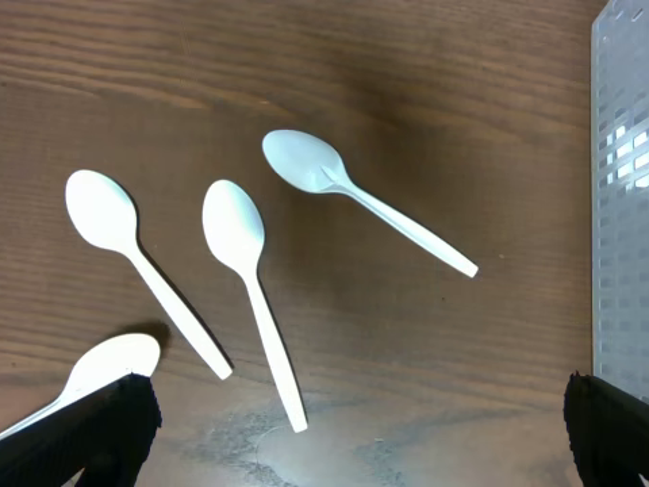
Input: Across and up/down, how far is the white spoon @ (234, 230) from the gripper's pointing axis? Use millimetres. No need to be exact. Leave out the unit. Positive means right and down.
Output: (-78, 45)
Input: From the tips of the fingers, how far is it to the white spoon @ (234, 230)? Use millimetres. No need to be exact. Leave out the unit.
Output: 210
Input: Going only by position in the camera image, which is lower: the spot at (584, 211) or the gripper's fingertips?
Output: the gripper's fingertips
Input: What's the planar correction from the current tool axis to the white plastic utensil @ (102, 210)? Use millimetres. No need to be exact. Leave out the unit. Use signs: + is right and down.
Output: (-165, 33)
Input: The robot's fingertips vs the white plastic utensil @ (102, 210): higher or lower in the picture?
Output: lower
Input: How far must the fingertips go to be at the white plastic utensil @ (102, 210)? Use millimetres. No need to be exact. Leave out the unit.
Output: 256
